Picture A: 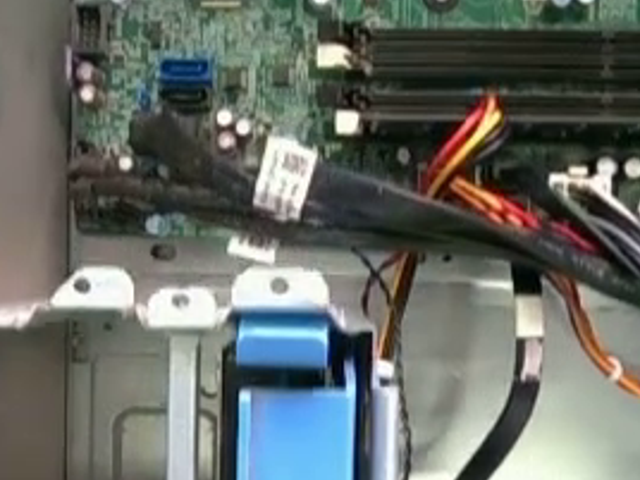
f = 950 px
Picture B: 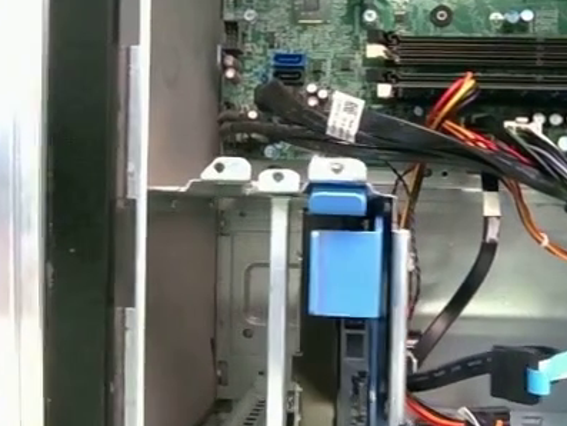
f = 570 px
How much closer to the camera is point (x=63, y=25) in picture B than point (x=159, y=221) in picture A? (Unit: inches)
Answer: 5.4
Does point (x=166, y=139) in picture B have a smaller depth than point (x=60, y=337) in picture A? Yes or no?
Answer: Yes.
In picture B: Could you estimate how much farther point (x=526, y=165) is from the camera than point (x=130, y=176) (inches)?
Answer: 2.9
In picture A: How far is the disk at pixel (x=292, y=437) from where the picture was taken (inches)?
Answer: 6.7
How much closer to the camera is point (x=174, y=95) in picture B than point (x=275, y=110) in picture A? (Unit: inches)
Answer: 2.2
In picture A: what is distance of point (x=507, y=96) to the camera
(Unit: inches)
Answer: 12.0
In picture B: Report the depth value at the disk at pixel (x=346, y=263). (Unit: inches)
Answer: 6.7
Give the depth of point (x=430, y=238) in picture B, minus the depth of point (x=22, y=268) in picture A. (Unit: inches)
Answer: 1.9
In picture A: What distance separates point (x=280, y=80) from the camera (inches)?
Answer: 12.3
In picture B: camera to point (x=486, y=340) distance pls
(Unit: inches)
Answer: 12.4
